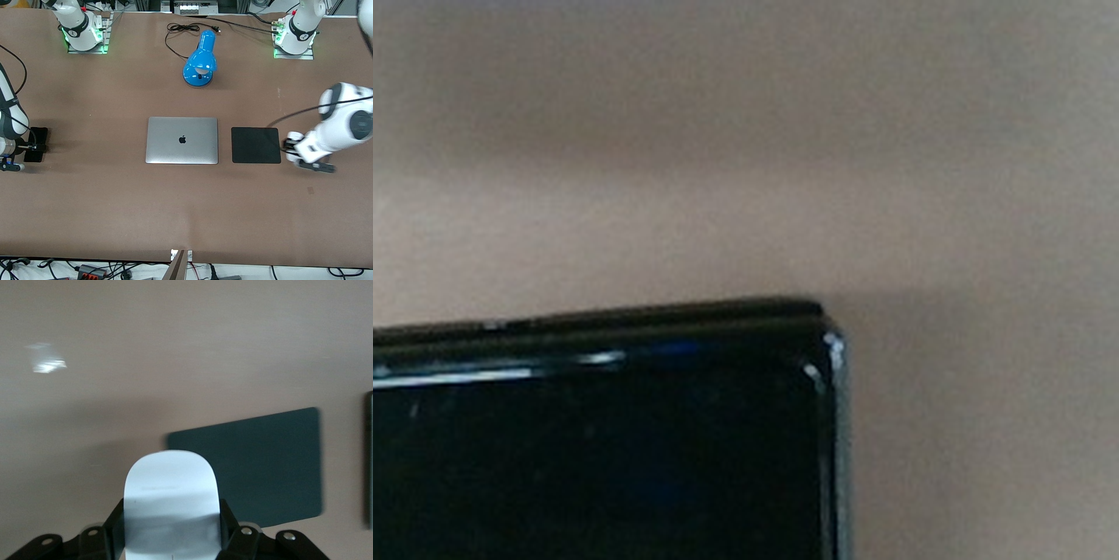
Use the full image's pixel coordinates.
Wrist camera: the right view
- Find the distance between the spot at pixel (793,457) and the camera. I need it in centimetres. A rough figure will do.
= 12
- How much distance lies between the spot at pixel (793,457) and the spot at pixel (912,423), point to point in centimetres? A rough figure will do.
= 2
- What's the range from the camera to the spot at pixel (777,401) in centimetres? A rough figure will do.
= 12
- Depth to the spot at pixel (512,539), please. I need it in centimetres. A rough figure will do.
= 12
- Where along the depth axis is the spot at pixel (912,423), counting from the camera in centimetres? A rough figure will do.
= 13
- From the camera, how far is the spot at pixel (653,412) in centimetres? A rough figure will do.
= 12
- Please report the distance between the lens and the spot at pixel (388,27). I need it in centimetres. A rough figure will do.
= 11
